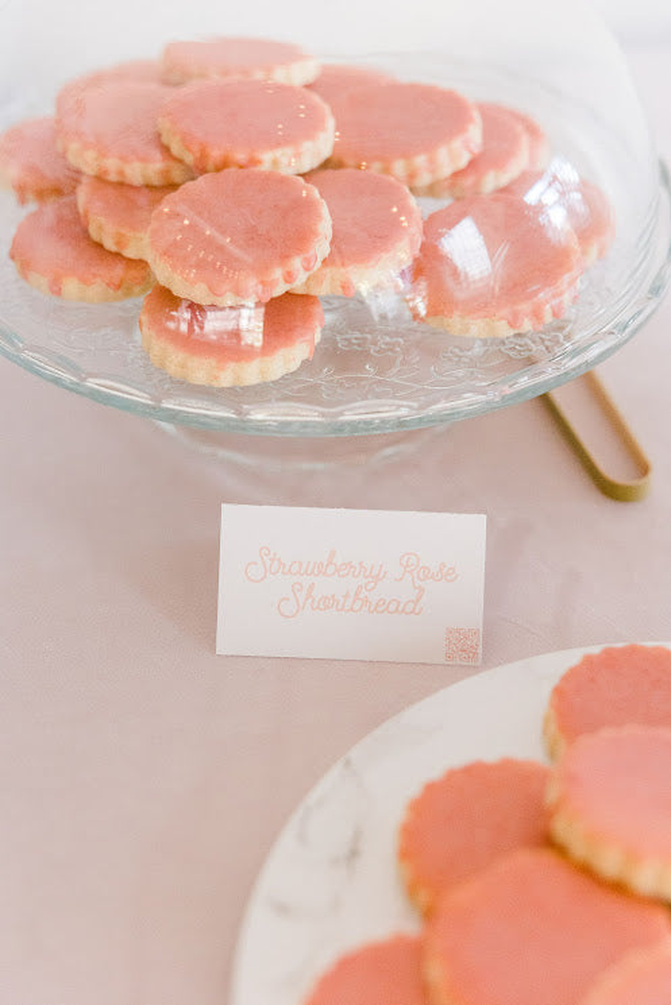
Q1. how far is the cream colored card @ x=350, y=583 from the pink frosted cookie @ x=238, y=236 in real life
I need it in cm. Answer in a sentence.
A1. The 3D distance between the pink frosted cookie @ x=238, y=236 and the cream colored card @ x=350, y=583 comes to 12.5 cm.

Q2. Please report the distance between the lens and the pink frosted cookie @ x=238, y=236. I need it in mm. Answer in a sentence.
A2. The z-distance from the camera to the pink frosted cookie @ x=238, y=236 is 591 mm.

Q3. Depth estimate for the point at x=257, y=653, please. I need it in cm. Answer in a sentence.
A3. From the lens, the point at x=257, y=653 is about 62.0 cm away.

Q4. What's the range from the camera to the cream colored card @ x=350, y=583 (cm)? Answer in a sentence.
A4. The camera sees the cream colored card @ x=350, y=583 at a depth of 60.4 cm.

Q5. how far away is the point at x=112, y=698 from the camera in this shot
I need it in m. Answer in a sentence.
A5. Seen from the camera, the point at x=112, y=698 lies at a depth of 0.610 m.

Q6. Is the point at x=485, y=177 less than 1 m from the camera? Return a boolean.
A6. True

